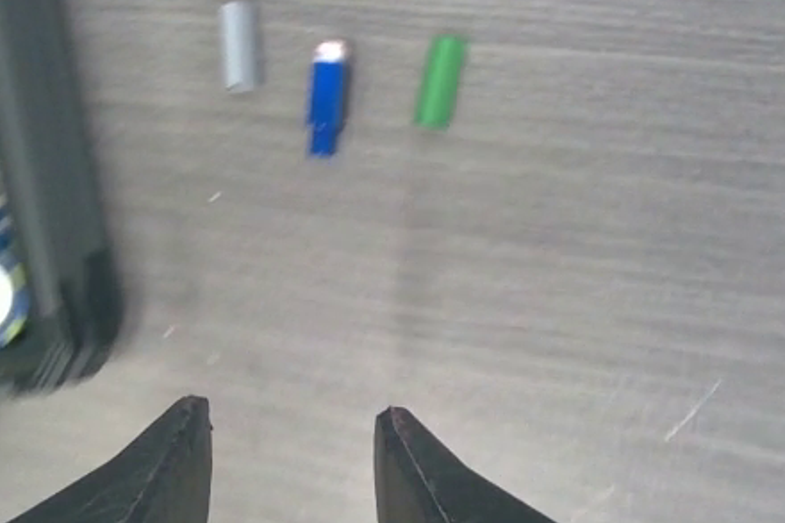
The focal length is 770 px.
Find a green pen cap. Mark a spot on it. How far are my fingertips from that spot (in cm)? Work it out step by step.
Where the fingertips would meet: at (289, 423), depth ≈ 14.9 cm
Green pen cap: at (448, 50), depth ≈ 26.6 cm
Ahead = object depth − fingertip depth = 26.6 − 14.9 = 11.7 cm
Right of the fingertips ≈ 5.3 cm
Down from the fingertips ≈ -11.4 cm
Straight-line distance = √(ahead² + right² + down²) = √(11.7² + 5.3² + (-11.4)²) = 17.2 cm
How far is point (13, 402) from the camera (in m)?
0.335
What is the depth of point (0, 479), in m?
0.342
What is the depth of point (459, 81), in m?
0.273
